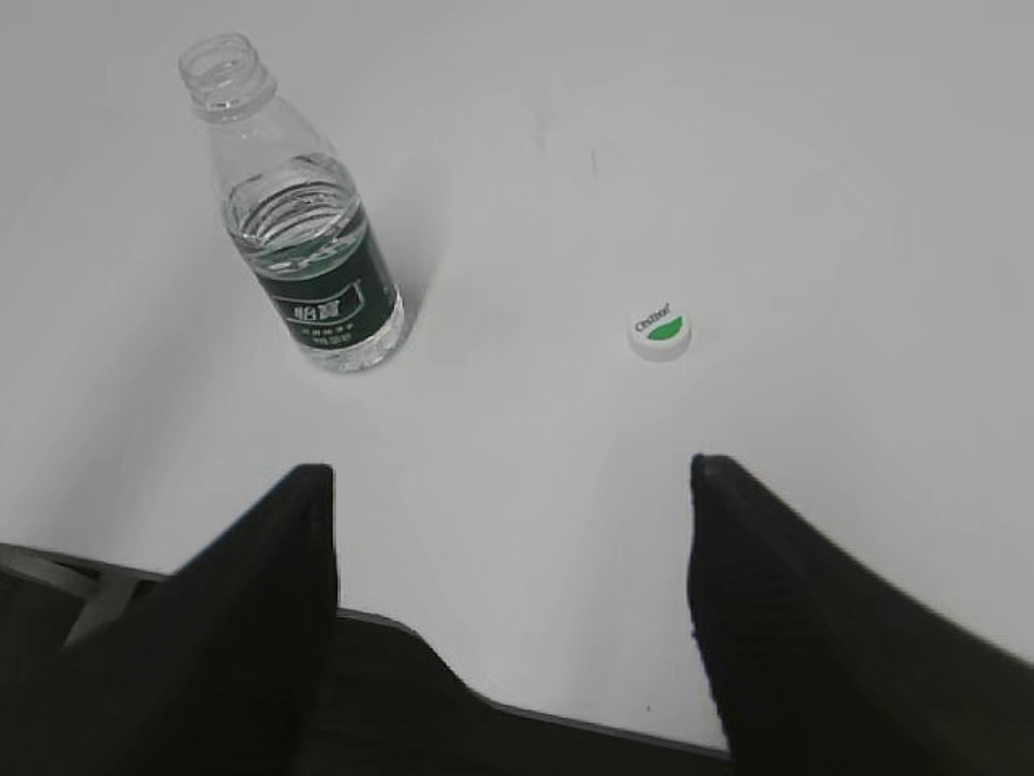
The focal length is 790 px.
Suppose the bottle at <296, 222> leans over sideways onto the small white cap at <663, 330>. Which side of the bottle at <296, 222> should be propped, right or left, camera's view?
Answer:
right
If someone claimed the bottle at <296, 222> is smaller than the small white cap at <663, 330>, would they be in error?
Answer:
yes
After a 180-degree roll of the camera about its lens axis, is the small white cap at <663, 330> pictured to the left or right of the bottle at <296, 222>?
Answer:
left
